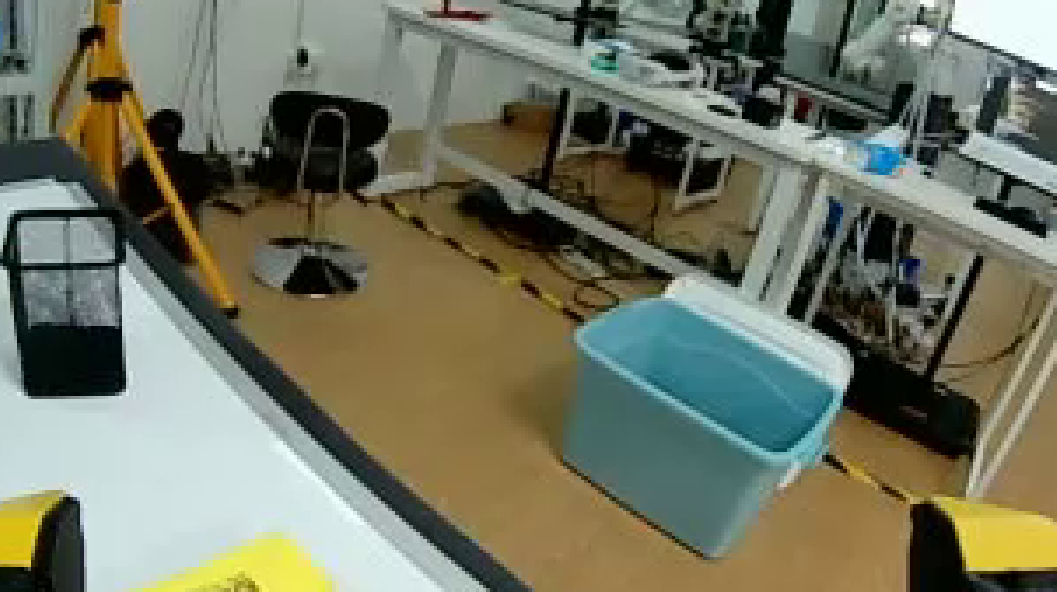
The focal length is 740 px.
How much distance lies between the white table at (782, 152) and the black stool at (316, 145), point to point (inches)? 45.9
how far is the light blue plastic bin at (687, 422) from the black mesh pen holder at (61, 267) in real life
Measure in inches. 47.5
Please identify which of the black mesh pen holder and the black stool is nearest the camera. black mesh pen holder
